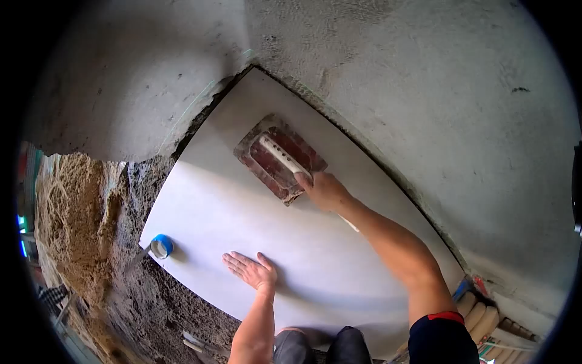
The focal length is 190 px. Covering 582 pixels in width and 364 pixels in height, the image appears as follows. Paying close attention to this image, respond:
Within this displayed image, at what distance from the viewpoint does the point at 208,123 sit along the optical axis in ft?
1.651

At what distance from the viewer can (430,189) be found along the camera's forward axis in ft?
1.358

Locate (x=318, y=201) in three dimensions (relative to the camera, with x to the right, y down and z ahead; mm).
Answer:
(31, 28, 392)

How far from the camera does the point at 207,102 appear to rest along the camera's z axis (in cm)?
45.4

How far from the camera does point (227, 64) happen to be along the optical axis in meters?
0.365

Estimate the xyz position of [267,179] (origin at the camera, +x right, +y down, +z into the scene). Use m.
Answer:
(-0.094, -0.023, 0.473)

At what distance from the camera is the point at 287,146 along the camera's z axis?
0.463 m

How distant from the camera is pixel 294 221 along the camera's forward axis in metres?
0.534

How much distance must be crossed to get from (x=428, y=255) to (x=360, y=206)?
6.80 inches

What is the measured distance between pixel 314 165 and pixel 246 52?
0.370m

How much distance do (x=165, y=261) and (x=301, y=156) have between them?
22.79 inches

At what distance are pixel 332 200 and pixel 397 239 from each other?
154mm

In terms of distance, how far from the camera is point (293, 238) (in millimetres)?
537

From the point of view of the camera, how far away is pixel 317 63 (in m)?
0.305

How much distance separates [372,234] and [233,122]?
498 millimetres

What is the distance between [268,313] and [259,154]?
1.386 ft

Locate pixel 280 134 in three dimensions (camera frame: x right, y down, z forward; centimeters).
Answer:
(-6.2, -14.1, 47.0)

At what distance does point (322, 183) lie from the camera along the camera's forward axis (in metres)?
0.398
